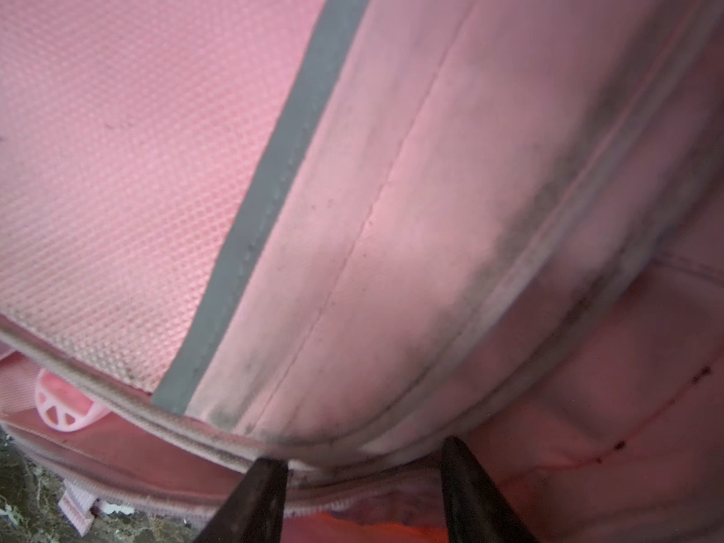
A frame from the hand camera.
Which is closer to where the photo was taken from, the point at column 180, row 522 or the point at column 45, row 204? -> The point at column 45, row 204
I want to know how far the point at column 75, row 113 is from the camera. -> Around 0.074 metres
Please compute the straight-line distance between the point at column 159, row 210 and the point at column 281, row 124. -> Around 0.037 metres
